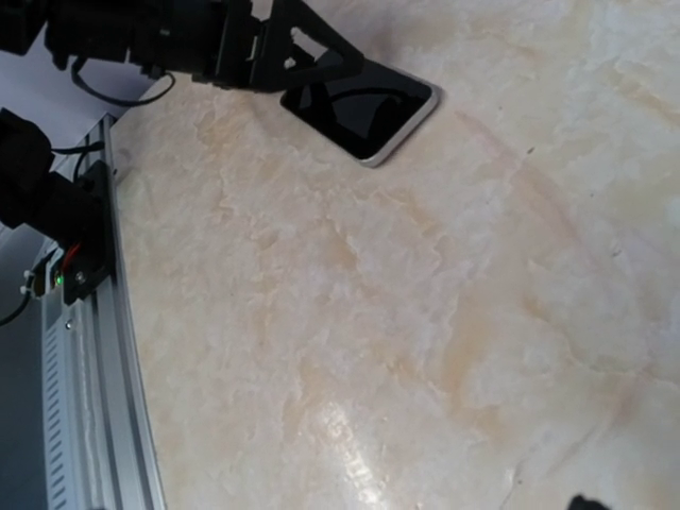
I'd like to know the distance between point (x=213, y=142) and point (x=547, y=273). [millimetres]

Best guess: 344 mm.

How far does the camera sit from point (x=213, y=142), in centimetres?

Its depth is about 49.6 cm.

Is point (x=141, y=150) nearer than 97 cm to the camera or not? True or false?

true

